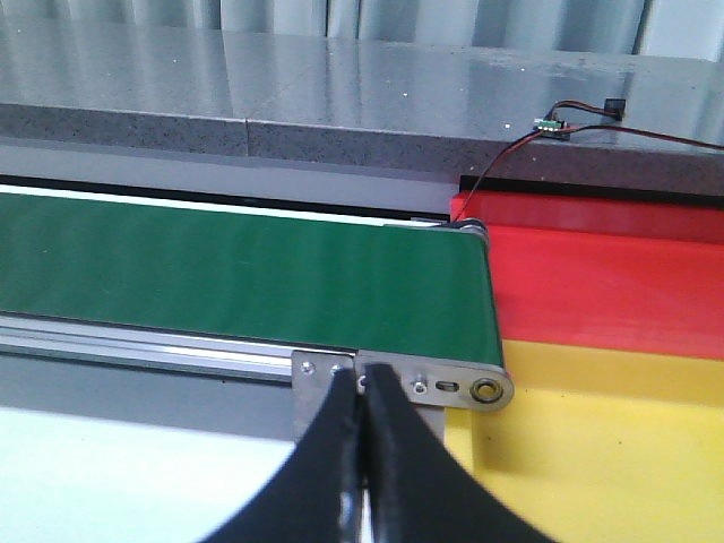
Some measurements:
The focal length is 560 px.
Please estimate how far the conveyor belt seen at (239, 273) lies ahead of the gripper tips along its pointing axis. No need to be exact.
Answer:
23 centimeters
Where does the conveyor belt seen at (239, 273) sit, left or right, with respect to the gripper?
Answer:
left
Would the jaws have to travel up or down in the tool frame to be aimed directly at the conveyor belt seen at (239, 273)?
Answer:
down
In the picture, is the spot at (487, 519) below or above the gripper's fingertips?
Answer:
below
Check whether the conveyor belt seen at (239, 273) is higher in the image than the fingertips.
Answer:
yes
